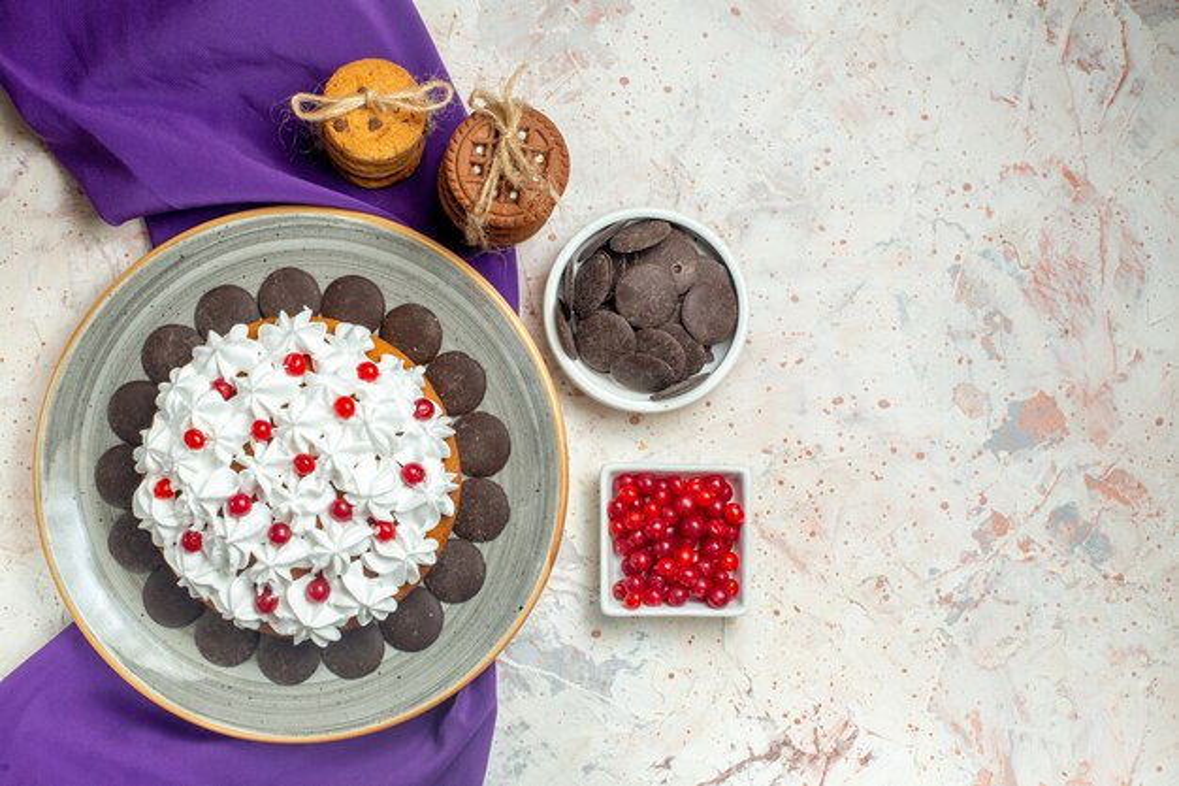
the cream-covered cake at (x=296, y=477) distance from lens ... 79 centimeters.
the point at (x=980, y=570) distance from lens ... 99 centimeters.
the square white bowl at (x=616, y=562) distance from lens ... 95 centimeters.
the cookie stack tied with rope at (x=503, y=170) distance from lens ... 86 centimeters.
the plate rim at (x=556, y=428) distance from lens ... 90 centimeters.
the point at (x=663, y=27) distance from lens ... 98 centimeters.
